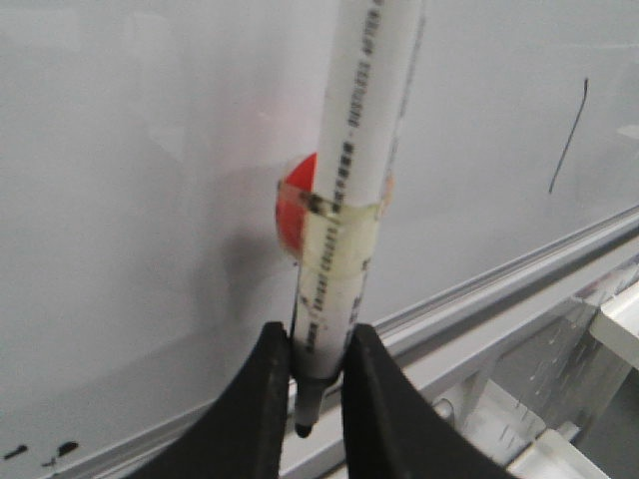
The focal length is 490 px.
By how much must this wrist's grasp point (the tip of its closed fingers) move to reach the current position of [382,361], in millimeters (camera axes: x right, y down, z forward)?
(12, -6, -22)

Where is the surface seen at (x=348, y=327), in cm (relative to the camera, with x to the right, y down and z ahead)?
(0.6, 2.4, 10.7)

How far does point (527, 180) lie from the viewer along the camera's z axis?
0.218m

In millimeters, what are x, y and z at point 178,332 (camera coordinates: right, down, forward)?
(-36, 29, 126)

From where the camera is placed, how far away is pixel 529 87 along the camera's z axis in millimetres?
180

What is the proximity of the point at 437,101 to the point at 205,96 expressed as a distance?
7.8 cm

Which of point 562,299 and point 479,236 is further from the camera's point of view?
point 562,299

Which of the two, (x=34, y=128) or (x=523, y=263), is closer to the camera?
(x=34, y=128)

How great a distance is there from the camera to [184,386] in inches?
5.42

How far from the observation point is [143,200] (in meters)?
0.101

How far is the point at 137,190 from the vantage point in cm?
9.9

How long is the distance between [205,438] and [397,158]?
103 millimetres

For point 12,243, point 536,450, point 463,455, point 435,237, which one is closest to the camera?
point 463,455

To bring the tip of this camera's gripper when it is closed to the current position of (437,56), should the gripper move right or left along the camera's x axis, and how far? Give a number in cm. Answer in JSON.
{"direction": "right", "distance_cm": 3.3}

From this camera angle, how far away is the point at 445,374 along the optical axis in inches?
10.09

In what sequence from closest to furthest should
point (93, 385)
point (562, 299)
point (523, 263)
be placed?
point (93, 385), point (523, 263), point (562, 299)

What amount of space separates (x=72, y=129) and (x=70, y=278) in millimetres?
32

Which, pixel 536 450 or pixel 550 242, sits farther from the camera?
pixel 536 450

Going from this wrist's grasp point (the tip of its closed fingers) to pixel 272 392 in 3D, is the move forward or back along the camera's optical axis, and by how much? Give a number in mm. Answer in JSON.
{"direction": "back", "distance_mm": 34}

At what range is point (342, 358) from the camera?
0.366ft

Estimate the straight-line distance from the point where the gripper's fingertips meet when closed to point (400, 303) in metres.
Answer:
0.089

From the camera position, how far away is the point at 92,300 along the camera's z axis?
4.15 inches

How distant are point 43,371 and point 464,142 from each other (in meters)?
0.139

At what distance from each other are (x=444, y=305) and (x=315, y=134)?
0.130 meters

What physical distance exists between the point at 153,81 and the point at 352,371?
67 millimetres

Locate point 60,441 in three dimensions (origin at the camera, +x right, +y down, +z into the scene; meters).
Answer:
(-0.062, 0.053, 0.119)

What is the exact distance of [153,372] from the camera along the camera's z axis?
127 mm
